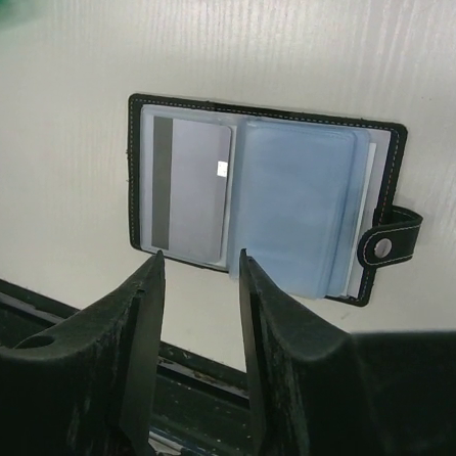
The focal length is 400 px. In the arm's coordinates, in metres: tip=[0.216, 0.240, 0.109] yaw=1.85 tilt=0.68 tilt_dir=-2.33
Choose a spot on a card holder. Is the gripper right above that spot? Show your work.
Card holder: pixel (288, 187)
Where the gripper would land: (265, 205)
Gap right in the image: about 0.013 m
Gap up in the image: about 0.011 m
Image right, in the arm's axes = (cos(yaw), sin(yaw)) = (cos(1.85), sin(1.85)) = (-0.276, 0.961)
Image up, in the arm's axes = (-sin(yaw), cos(yaw)) = (-0.961, -0.276)
Move = gap right * image right + gap up * image up = 0.013 * (-0.276, 0.961) + 0.011 * (-0.961, -0.276) = (-0.014, 0.009) m
New position = tip + move = (0.216, 0.240) + (-0.014, 0.009) = (0.202, 0.249) m
Distance to move = sqrt((-0.014)^2 + 0.009^2) = 0.017 m
Lined up (within 0.02 m)? 0.017 < 0.02, so yes
